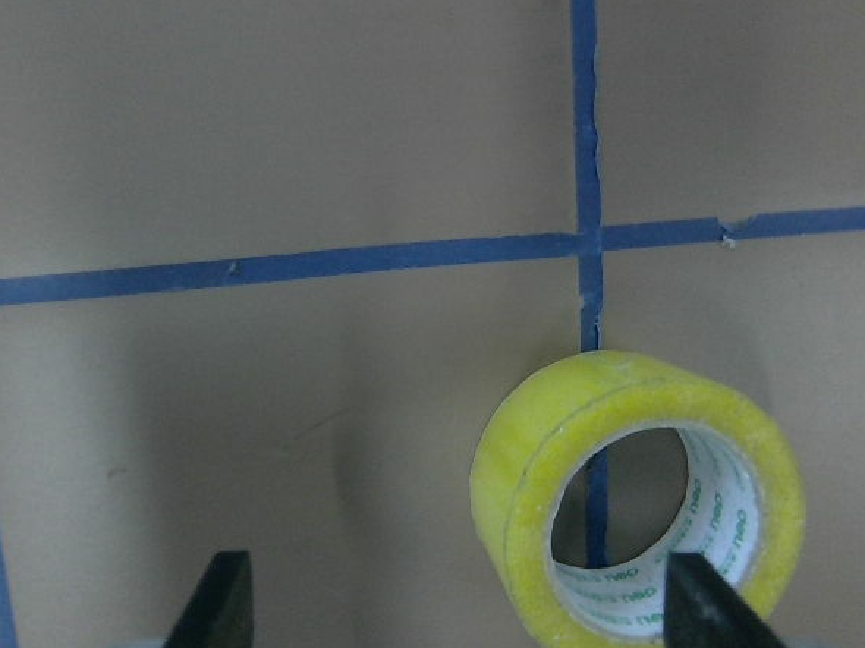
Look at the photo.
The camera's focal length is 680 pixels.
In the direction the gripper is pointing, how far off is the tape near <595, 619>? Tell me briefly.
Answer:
0.081 m or so.
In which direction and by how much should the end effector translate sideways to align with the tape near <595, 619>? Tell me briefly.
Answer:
Roughly 0.058 m to the right for the tape near <595, 619>.
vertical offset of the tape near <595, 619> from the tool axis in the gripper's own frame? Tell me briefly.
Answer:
0.059 m down relative to the gripper axis.
